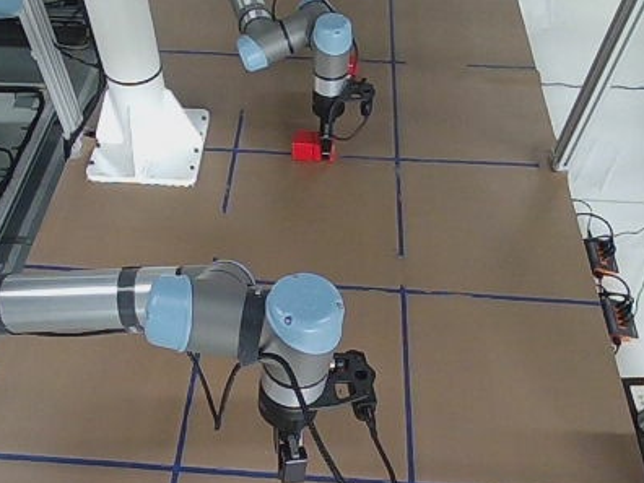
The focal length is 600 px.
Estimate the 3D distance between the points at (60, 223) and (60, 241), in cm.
5.5
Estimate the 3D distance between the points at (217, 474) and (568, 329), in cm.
73.3
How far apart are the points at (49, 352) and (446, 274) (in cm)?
81.4
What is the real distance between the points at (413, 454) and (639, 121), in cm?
129.4
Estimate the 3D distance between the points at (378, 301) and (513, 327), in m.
0.270
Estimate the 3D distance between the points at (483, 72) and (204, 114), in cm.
78.3
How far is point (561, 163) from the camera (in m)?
1.417
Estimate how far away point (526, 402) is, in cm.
109.5
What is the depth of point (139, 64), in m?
1.242
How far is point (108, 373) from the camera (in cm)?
112.9
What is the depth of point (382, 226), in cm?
134.2
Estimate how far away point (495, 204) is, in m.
1.382
